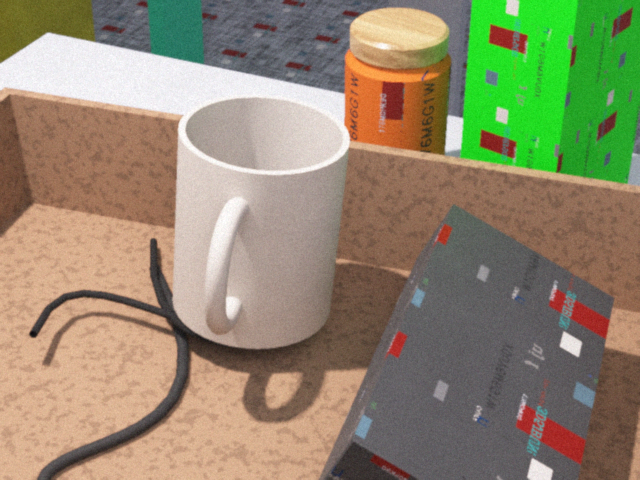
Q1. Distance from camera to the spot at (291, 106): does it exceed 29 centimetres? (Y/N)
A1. Y

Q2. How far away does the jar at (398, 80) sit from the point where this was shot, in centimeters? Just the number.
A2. 69.5

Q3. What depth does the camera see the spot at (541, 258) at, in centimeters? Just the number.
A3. 61.2

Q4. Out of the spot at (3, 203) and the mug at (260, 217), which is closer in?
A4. mug at (260, 217)

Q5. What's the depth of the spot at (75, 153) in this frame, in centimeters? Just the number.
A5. 72.7

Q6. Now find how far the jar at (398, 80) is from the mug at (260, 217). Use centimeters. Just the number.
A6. 15.9

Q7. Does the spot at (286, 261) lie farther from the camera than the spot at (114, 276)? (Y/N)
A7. N

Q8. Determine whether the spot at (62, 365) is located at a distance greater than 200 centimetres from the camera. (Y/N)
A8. N

